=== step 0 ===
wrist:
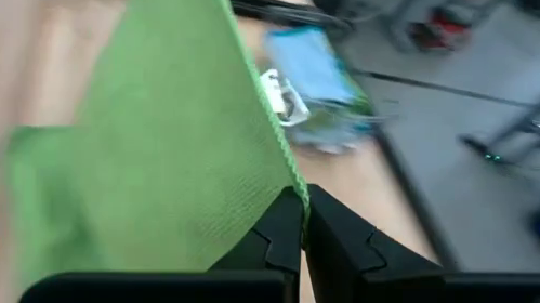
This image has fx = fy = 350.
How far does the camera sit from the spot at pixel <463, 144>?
~2.53 m.
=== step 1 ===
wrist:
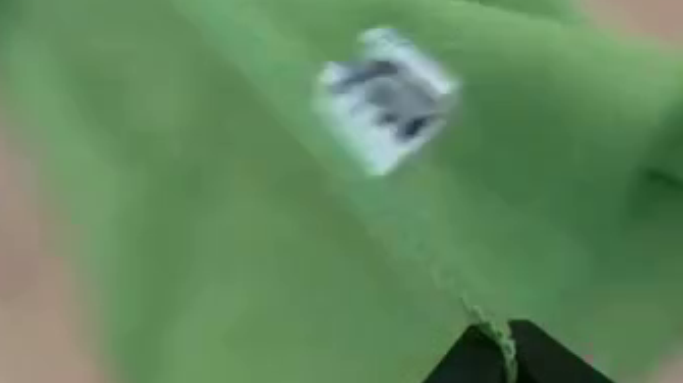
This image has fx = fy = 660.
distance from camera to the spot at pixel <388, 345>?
~0.19 m.
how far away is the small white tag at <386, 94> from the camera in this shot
~0.20 m.
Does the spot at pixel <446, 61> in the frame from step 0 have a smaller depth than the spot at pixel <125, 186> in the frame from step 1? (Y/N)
N.
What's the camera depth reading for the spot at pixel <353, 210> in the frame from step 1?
~0.20 m.
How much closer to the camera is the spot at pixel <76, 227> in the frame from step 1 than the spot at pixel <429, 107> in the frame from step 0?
2.40 m.
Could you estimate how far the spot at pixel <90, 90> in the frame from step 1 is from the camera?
~0.26 m.
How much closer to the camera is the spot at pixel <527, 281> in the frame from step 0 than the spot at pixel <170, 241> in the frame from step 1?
0.19 m.
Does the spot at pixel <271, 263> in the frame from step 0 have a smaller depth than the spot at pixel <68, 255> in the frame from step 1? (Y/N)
Y.
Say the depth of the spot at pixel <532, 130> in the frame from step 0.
~2.50 m.
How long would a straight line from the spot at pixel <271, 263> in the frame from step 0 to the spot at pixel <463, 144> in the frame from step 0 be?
~2.83 m.
